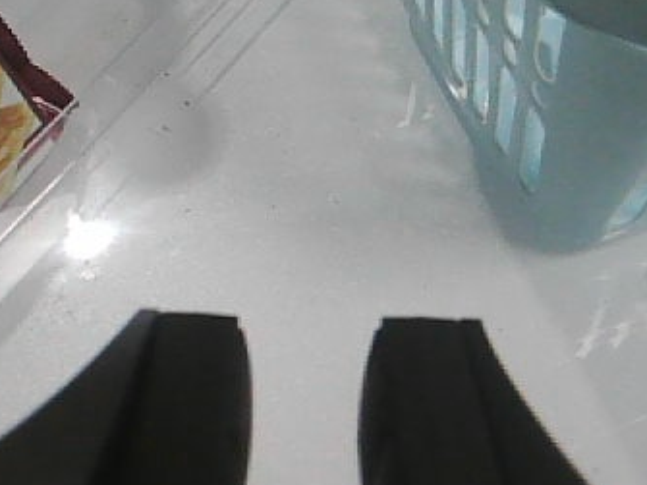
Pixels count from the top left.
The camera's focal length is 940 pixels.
- In terms of distance to the camera, which is greater: the surface at 601,207 or the surface at 584,99?
- The surface at 601,207
- Tell me how far into the scene the surface at 163,95 sits, measured from the camera. A rough figure will do.
- 17 inches
- For this image, determine the depth of the surface at 120,82. A rough figure will do.
- 17 inches
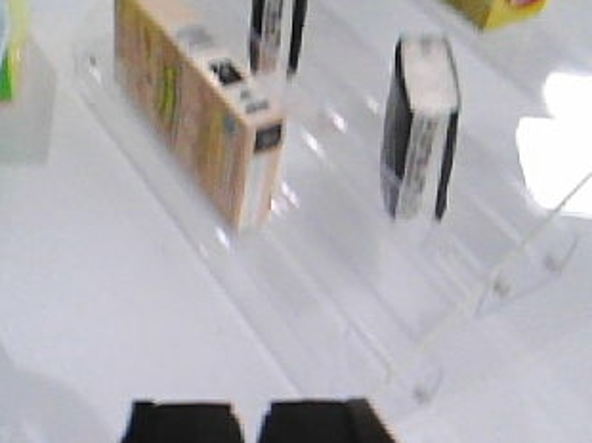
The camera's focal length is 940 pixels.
- In terms of distance to the camera, which is greater: the surface at 167,132 or the surface at 268,352?
- The surface at 167,132
- Tell me how far into the scene the surface at 489,279 sits, measured from the camera. A rough figure will do.
- 16 inches
- For this image, determine the depth of the surface at 191,308. A rough figure will do.
- 19 inches
